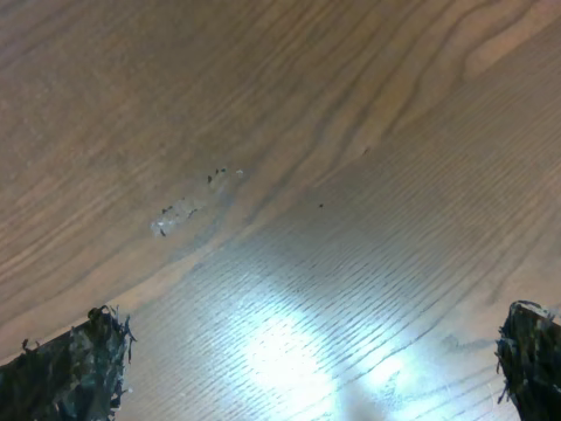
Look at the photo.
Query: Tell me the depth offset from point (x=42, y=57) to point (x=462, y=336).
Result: 7 centimetres
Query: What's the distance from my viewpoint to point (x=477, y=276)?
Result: 32 centimetres
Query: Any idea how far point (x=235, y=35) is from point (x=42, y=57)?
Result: 13 centimetres
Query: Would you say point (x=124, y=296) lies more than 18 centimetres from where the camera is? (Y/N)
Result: Y
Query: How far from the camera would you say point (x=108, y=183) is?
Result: 29 centimetres
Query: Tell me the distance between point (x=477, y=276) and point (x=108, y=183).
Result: 31 centimetres
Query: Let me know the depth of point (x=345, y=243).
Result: 31 centimetres
